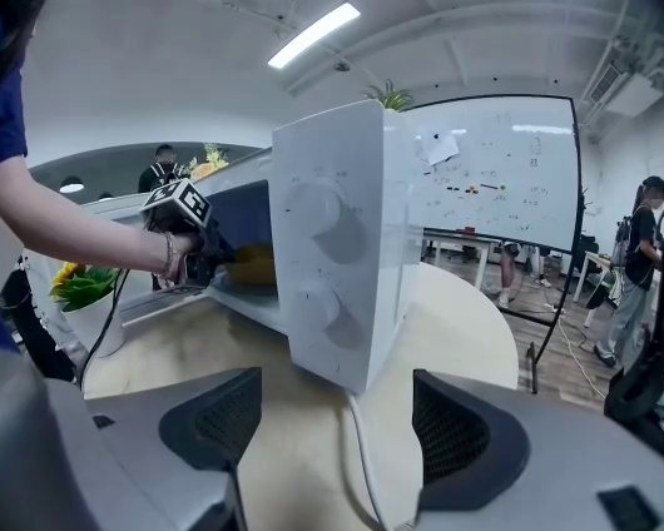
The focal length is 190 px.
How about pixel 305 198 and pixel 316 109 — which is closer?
pixel 305 198

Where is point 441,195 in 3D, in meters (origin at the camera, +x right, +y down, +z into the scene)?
(0.733, -0.476, 1.144)

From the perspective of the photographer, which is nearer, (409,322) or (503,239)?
(409,322)

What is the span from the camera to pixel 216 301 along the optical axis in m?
0.391

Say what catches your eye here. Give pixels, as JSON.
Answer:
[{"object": "container", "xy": [253, 263]}]

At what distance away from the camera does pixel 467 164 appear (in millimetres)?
970

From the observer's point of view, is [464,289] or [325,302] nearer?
[325,302]

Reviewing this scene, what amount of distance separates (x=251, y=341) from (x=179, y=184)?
256 mm

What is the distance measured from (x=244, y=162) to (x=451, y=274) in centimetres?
61.3

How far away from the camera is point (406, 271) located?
22.2 centimetres

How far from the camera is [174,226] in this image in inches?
9.34

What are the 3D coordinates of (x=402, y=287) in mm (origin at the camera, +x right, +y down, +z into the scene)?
(85, 26, 219)

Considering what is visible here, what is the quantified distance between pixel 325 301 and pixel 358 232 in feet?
0.182

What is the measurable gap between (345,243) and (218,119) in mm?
3640

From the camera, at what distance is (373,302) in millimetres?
131

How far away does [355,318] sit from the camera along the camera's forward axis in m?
0.142

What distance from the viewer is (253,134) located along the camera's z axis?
2.814 meters

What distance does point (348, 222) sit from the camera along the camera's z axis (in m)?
0.125
